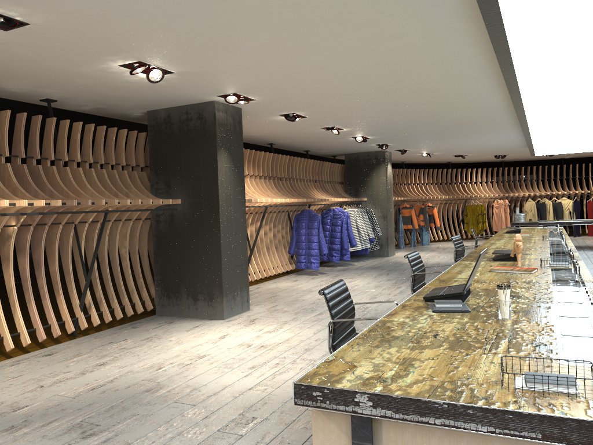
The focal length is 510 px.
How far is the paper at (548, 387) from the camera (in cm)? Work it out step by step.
Endpoints: (515, 379), (576, 385)
Real size: about 21.0 cm
Size in pixels = sqrt((576 - 515)^2 + (385 - 379)^2) = 61 px
Depth = focal length * real size / size in pixels = 510 * 21.0 / 61 = 175.6 cm
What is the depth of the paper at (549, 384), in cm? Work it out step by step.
Endpoints: (515, 379), (576, 385)
Real size: about 20.9 cm
Size in pixels = sqrt((576 - 515)^2 + (385 - 379)^2) = 61 px
Depth = focal length * real size / size in pixels = 510 * 20.9 / 61 = 174.7 cm
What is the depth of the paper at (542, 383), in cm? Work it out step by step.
Endpoints: (515, 379), (563, 383)
Real size: about 16.4 cm
Size in pixels = sqrt((563 - 515)^2 + (383 - 379)^2) = 48 px
Depth = focal length * real size / size in pixels = 510 * 16.4 / 48 = 174.2 cm
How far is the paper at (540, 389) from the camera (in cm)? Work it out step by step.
Endpoints: (522, 388), (559, 390)
Real size: about 12.8 cm
Size in pixels = sqrt((559 - 522)^2 + (390 - 388)^2) = 37 px
Depth = focal length * real size / size in pixels = 510 * 12.8 / 37 = 176.4 cm
